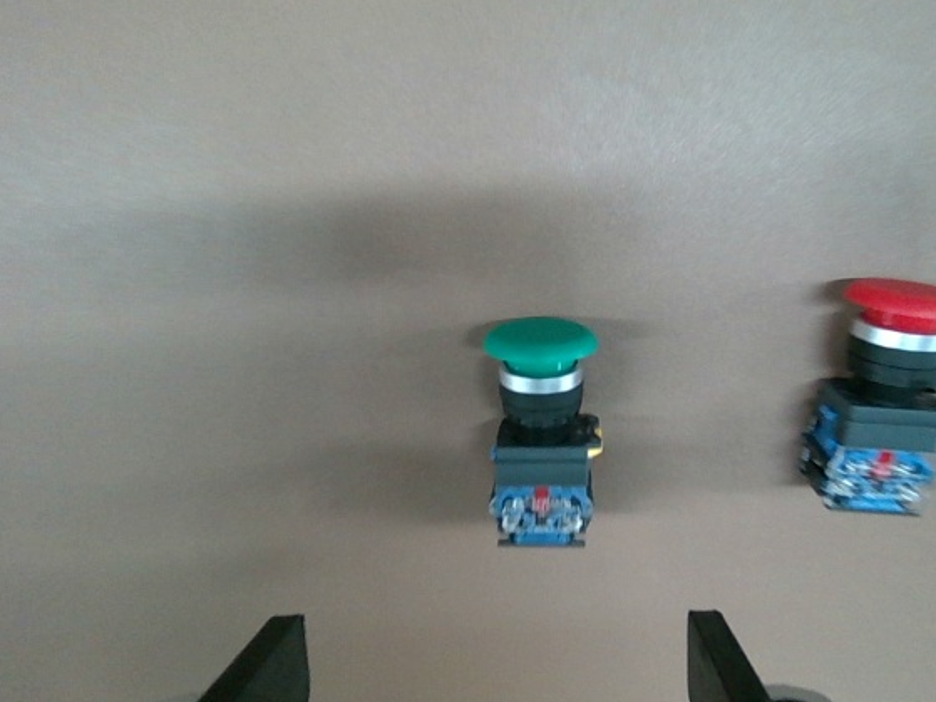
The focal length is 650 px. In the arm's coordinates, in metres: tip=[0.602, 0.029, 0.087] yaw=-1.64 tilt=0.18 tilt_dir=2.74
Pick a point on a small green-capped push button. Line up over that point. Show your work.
Small green-capped push button: pixel (540, 433)
Spot straight below the gripper: (517, 506)
Gap right in the image ~ 0.008 m
Gap up in the image ~ 0.026 m
Image right, in the arm's axes = (cos(yaw), sin(yaw)) = (cos(-1.64), sin(-1.64)) = (-0.069, -0.998)
Image up, in the arm's axes = (-sin(yaw), cos(yaw)) = (0.998, -0.069)
Move = gap right * image right + gap up * image up = 0.008 * (-0.069, -0.998) + 0.026 * (0.998, -0.069) = (0.025, -0.010) m
Goal = tip + move = (0.602, 0.029) + (0.025, -0.010) = (0.627, 0.019) m
Distance to move = sqrt(0.025**2 + (-0.010)**2) = 0.027 m
Already lined up (within 0.02 m)? 0.027 >= 0.02, so no
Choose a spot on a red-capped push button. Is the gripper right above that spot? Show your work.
Red-capped push button: pixel (888, 394)
Spot straight below the gripper: (517, 506)
Gap right in the image ~ 0.124 m
Gap up in the image ~ 0.040 m
Image right, in the arm's axes = (cos(yaw), sin(yaw)) = (cos(-1.64), sin(-1.64)) = (-0.069, -0.998)
Image up, in the arm's axes = (-sin(yaw), cos(yaw)) = (0.998, -0.069)
Move = gap right * image right + gap up * image up = 0.124 * (-0.069, -0.998) + 0.040 * (0.998, -0.069) = (0.031, -0.127) m
Goal = tip + move = (0.602, 0.029) + (0.031, -0.127) = (0.633, -0.098) m
Distance to move = sqrt(0.031**2 + (-0.127)**2) = 0.131 m
Lined up (within 0.02 m)? 0.131 >= 0.02, so no
